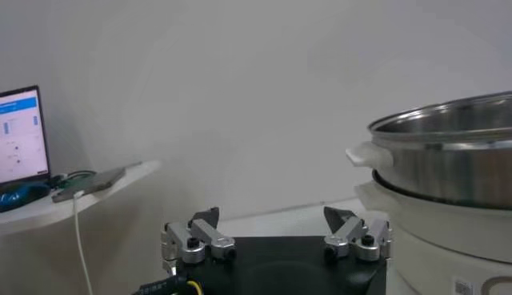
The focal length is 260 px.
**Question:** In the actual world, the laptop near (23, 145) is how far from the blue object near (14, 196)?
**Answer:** About 33.7 centimetres.

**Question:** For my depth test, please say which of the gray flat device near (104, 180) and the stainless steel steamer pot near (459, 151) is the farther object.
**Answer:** The gray flat device.

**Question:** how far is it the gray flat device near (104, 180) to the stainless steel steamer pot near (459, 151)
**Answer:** About 48.8 centimetres.

